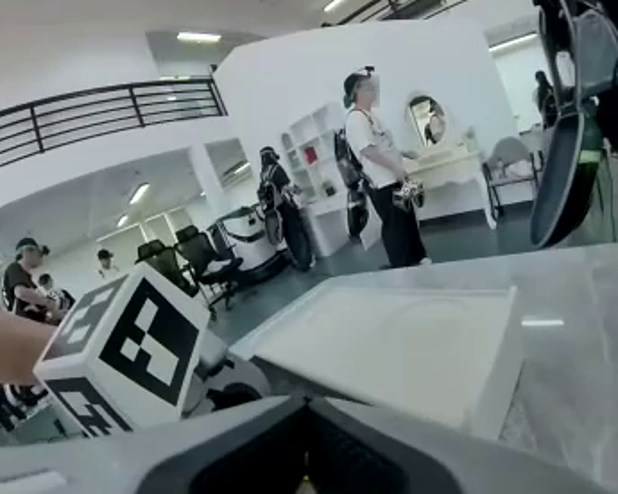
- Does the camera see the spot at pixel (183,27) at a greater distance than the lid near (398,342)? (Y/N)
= Y
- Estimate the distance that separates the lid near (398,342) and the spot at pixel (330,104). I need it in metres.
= 3.67
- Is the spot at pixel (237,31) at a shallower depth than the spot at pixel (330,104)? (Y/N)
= N
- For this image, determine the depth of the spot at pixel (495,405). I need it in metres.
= 0.14
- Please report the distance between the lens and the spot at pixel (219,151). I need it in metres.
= 4.72
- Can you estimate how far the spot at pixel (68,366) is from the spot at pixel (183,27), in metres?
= 6.74
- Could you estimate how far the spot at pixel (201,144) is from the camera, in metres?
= 4.15
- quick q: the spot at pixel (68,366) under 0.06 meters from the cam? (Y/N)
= N
